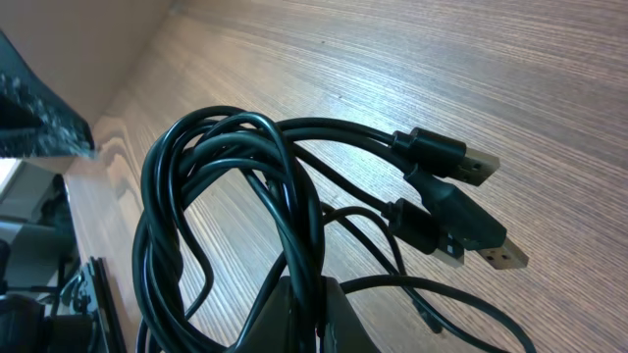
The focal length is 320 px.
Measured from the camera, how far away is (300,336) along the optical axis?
3.28 inches

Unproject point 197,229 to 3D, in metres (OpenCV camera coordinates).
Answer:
(-0.158, 0.076, 0.443)

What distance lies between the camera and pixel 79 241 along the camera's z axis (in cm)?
64.8

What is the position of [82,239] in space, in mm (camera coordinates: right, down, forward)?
(-467, 131, 646)

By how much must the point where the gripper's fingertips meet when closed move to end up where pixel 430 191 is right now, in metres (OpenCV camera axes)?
(0.039, -0.030, 0.008)

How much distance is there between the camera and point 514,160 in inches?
9.85

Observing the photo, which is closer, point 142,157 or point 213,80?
point 213,80

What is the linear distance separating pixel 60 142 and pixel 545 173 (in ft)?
0.988

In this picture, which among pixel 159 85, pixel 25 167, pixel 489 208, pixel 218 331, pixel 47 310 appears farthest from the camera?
pixel 25 167

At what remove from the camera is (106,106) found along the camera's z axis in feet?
2.647

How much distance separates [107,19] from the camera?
2.336 ft

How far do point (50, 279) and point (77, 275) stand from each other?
89.23 inches

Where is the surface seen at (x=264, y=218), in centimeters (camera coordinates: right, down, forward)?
(-5.5, 5.1, 37.9)

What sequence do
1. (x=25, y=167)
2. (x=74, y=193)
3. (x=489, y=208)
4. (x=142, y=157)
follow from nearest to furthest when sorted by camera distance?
(x=489, y=208), (x=142, y=157), (x=74, y=193), (x=25, y=167)

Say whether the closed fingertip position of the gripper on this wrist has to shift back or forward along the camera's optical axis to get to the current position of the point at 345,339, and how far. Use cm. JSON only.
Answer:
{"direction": "back", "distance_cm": 3.6}

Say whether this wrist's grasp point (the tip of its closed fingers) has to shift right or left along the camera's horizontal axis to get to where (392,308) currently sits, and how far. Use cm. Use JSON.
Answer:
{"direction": "right", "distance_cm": 6.9}

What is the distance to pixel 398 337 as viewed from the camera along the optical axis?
0.256 m

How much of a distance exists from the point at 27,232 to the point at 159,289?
2.625 meters

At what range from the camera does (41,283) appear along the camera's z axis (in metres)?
2.195

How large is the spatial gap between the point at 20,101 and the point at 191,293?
333 millimetres

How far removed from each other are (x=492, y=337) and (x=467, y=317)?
19 millimetres

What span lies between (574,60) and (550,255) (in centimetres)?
15.5

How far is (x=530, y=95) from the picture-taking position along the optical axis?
0.850ft

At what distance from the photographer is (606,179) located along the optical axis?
0.215 meters

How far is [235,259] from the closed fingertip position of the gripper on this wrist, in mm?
310

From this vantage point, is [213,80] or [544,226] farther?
[213,80]
